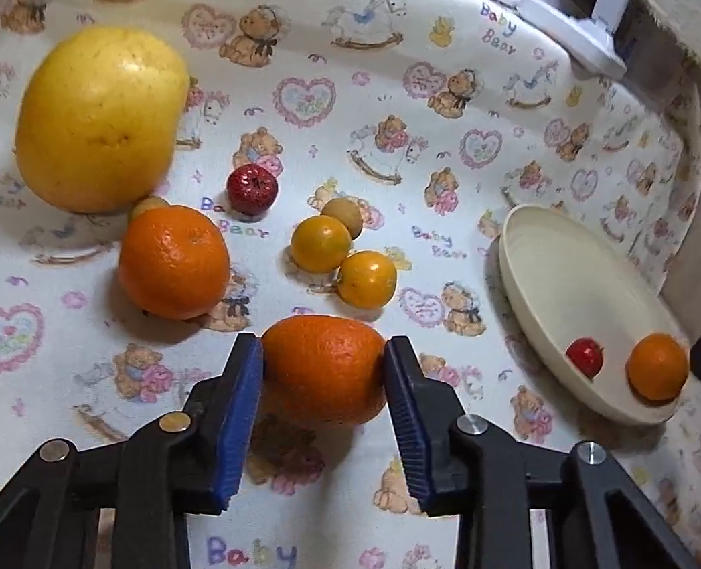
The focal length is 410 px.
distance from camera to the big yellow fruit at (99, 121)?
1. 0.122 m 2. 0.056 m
1

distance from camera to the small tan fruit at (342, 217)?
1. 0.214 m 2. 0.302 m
1

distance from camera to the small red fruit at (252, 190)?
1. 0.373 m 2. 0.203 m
2

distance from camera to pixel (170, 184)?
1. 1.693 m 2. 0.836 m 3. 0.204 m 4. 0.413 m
3

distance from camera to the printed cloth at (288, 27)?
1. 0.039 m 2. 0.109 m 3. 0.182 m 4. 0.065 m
3

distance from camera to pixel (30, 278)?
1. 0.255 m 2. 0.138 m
2

